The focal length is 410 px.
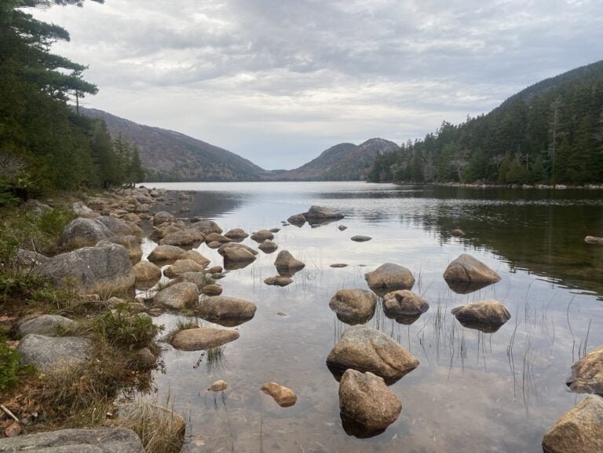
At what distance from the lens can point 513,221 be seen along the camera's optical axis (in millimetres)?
36219

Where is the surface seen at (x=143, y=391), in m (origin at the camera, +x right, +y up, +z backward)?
(-3.03, -3.15, -7.75)

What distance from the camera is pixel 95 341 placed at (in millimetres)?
8008

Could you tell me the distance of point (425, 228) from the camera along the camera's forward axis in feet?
112

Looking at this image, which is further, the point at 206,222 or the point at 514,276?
the point at 206,222

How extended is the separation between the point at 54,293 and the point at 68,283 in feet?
3.14

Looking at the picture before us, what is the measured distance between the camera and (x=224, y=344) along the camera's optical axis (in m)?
10.2

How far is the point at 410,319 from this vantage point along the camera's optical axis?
40.1 feet

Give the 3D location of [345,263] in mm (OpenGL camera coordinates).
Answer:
(2195, -1879, -20406)

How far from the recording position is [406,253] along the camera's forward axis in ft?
77.5

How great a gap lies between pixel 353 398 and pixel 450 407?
1.88 metres

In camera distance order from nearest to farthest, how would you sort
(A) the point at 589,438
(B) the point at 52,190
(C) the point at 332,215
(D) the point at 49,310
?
1. (A) the point at 589,438
2. (D) the point at 49,310
3. (B) the point at 52,190
4. (C) the point at 332,215

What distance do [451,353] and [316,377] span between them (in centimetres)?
357

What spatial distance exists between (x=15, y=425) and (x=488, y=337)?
33.7 feet

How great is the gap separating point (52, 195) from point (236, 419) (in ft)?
112

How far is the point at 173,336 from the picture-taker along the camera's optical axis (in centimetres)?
1027

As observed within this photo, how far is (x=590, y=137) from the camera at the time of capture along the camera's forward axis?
76.8 metres

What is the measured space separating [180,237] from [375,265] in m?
13.4

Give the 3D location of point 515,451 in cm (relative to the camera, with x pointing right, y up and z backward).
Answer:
(333, -349, -631)

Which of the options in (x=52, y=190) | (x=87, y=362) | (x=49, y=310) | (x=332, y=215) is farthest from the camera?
(x=332, y=215)

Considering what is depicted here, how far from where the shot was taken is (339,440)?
257 inches

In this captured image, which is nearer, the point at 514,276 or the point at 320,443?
the point at 320,443

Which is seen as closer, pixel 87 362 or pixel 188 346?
pixel 87 362
